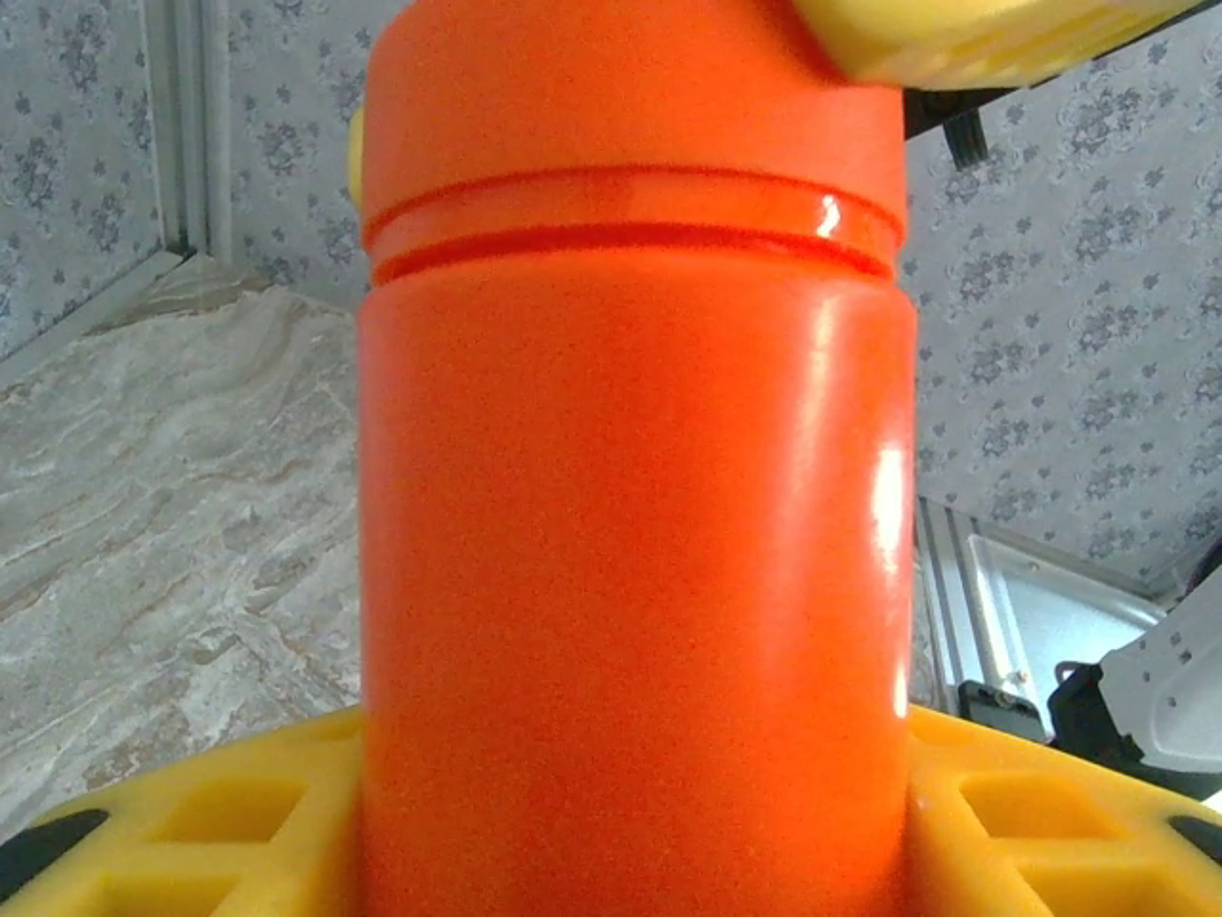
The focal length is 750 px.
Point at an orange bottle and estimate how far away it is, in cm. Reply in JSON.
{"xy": [638, 325], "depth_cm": 4.9}
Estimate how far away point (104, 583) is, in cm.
42.6
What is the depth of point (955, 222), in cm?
58.6
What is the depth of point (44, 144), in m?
0.497
